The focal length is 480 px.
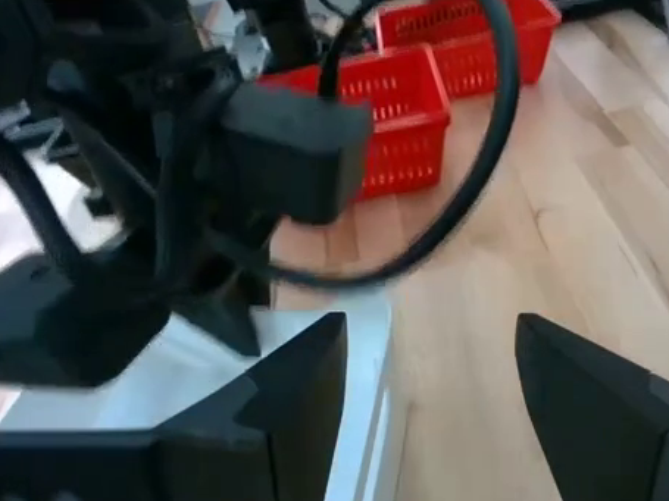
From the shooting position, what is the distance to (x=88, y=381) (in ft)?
0.48

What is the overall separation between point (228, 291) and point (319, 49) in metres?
0.40

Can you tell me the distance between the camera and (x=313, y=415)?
7.7 cm

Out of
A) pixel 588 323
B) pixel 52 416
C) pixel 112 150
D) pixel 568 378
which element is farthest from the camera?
pixel 52 416

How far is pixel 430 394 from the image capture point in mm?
236

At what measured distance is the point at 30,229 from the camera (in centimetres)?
45.9

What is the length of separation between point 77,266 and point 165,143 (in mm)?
49

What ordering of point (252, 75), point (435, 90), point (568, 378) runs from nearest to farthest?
point (568, 378), point (435, 90), point (252, 75)

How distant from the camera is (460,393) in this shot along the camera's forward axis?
232 millimetres

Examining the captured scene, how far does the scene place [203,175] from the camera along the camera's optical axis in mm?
171

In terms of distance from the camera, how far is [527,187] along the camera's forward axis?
0.32 metres

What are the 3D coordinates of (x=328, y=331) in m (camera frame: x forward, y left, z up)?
(0.094, 0.001, -0.016)

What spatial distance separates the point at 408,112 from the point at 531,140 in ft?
0.36

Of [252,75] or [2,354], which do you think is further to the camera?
[252,75]

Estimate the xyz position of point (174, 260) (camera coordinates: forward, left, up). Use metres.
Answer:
(0.175, 0.056, -0.004)

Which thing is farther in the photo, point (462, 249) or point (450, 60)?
point (450, 60)

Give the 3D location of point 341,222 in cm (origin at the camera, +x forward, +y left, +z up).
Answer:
(34.8, -0.6, 2.0)

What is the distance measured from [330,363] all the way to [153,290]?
0.353 feet

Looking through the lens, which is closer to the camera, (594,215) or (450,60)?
(594,215)

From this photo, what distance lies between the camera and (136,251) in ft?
0.58

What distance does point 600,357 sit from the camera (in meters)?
0.08

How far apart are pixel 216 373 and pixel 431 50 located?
0.918 feet

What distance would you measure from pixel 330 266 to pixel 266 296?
0.08 metres
